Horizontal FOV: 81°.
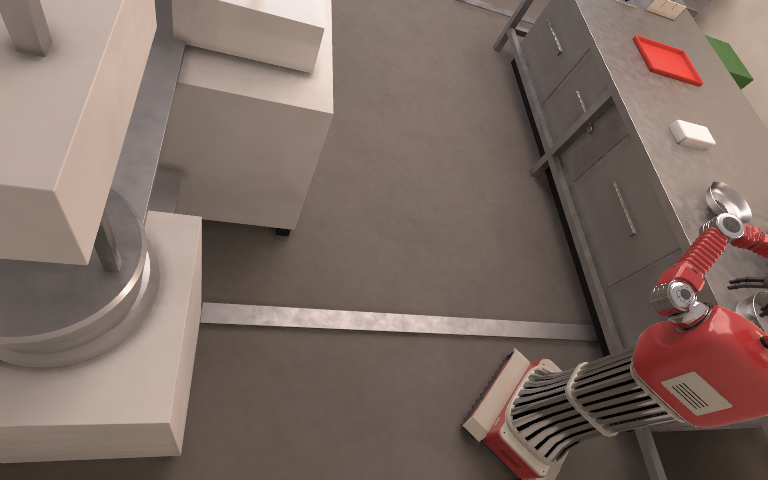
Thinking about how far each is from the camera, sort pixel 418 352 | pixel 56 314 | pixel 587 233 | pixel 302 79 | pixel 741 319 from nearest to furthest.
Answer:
pixel 56 314 → pixel 741 319 → pixel 302 79 → pixel 418 352 → pixel 587 233

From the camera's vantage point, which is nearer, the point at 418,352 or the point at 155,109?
the point at 155,109

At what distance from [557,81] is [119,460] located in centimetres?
345.4

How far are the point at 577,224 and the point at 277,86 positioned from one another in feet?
6.989

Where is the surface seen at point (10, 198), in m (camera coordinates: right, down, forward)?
(-0.382, -0.042, 0.457)

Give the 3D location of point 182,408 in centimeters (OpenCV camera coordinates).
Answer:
(-68.2, 57.0, 151.3)

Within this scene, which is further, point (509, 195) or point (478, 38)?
point (478, 38)

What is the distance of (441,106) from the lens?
343.1 centimetres

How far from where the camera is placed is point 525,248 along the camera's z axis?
2.983 meters

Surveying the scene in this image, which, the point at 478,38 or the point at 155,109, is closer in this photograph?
the point at 155,109

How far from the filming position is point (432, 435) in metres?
2.155

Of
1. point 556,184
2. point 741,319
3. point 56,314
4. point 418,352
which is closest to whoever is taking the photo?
point 56,314

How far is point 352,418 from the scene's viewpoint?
206.9 centimetres

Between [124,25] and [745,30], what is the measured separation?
5677 mm

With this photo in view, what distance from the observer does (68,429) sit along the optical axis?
106.9 cm

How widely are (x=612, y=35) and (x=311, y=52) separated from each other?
2363mm

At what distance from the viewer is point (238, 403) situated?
1940mm

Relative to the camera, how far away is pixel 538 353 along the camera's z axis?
2.599m

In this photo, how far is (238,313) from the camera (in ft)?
6.927

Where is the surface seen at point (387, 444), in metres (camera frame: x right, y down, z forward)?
(0.016, 0.945, 2.064)

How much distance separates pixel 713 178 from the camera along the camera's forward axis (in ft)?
8.228

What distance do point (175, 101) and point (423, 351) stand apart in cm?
163.2

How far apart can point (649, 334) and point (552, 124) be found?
2148 mm
